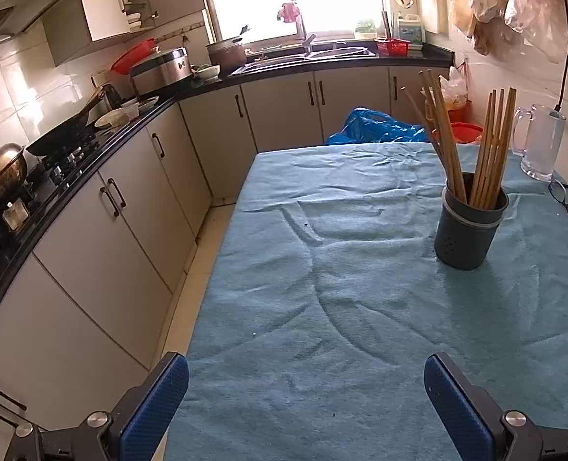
distance camera the spot at pixel (287, 301)
From where the picture was taken, the spot at pixel (287, 301) is about 350 millimeters away.
distance camera the spot at pixel (266, 393)
From where the picture was taken, the spot at pixel (266, 393) is about 264 millimeters away.
distance camera the spot at pixel (169, 29)
From where the picture was taken, the spot at pixel (169, 29) is about 1607 millimeters away.
distance camera the spot at pixel (325, 358)
From where the picture was taken, the spot at pixel (325, 358) is about 284 millimeters away.
distance camera the spot at pixel (183, 167)
From where the picture was taken, the spot at pixel (183, 167) is about 1523 millimeters away.
